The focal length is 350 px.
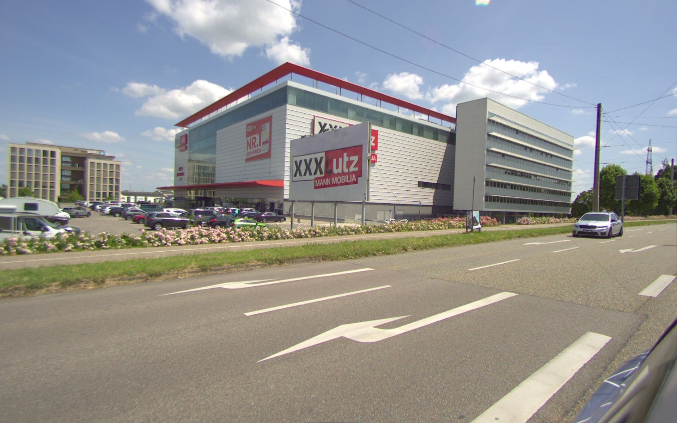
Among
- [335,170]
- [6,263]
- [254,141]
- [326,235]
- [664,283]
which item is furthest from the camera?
[254,141]

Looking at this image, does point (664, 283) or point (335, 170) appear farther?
point (335, 170)

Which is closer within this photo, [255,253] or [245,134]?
[255,253]

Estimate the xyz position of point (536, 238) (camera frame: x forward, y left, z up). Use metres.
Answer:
(17.59, -10.16, -1.52)

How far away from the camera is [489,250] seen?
12.4 metres

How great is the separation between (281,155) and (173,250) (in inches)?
2221

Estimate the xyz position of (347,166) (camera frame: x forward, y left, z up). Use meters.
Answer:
(20.36, -0.77, 2.28)

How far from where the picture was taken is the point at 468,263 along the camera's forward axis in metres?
9.69

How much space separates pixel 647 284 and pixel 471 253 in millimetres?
5006

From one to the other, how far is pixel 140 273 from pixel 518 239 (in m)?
16.1

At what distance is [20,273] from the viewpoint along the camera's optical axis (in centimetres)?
664

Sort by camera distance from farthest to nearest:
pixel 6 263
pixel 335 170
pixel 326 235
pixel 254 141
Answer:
pixel 254 141 → pixel 335 170 → pixel 326 235 → pixel 6 263

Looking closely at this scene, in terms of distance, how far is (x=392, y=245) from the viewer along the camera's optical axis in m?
12.6

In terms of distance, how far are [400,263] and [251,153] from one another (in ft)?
228

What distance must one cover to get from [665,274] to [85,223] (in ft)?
163

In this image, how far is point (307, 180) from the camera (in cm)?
2352

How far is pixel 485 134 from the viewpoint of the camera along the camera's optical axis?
78766 millimetres

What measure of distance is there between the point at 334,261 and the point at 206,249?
4.00 meters

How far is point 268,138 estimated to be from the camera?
69725mm

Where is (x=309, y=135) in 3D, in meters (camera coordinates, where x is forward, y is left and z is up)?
(23.39, 1.61, 4.66)

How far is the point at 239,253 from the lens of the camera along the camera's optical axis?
31.0ft

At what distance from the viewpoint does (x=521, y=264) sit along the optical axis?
925 cm

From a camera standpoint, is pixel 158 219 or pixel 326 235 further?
pixel 158 219
